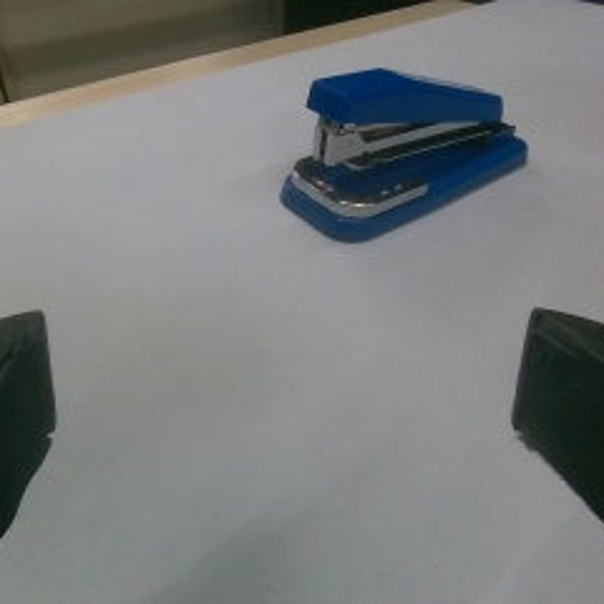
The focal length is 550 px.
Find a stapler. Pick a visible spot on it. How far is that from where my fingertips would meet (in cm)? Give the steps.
Where the fingertips would meet: at (273, 338), depth ≈ 11.4 cm
Stapler: at (416, 142), depth ≈ 26.1 cm
Ahead = object depth - fingertip depth = 26.1 - 11.4 = 14.7 cm
Right of the fingertips ≈ 8.1 cm
Down from the fingertips ≈ -8.4 cm
Total distance = √(ahead² + right² + down²) = √(14.7² + 8.1² + (-8.4)²) = 18.8 cm
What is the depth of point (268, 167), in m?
0.300
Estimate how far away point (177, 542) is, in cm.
14.7
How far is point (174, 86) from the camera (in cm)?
39.2
